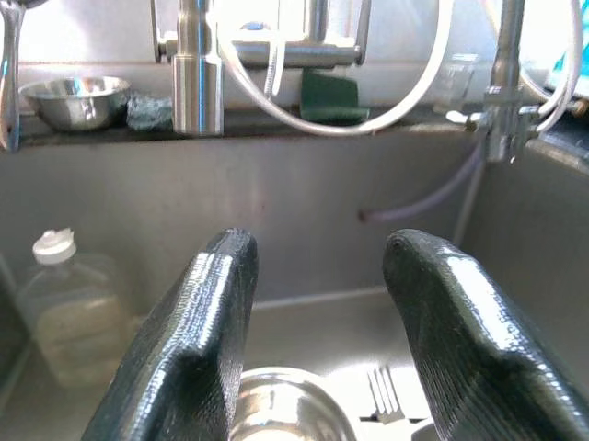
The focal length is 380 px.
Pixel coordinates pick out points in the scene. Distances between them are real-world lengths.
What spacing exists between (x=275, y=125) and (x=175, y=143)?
9.4cm

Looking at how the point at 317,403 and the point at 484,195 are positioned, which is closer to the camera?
the point at 317,403

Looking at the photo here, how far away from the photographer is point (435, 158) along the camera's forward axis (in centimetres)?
40.5

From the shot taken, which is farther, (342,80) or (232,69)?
(342,80)

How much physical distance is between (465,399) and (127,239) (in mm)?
362

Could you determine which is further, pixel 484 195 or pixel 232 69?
pixel 484 195

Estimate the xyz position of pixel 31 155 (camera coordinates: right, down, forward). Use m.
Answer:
(-0.220, -0.053, 0.305)

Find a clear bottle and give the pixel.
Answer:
[64, 312]

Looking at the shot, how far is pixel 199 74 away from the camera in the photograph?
0.540 ft

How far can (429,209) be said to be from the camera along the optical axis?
1.456ft

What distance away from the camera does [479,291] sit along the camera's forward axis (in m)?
0.06

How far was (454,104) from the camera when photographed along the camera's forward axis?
41.3cm

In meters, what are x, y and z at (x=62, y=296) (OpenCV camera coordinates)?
(-0.199, 0.067, 0.312)

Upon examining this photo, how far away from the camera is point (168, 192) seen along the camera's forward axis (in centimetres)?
35.1

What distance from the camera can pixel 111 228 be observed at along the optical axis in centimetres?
35.5

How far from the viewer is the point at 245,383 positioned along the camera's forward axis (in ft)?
1.07

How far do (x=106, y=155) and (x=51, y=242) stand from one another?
8.5cm
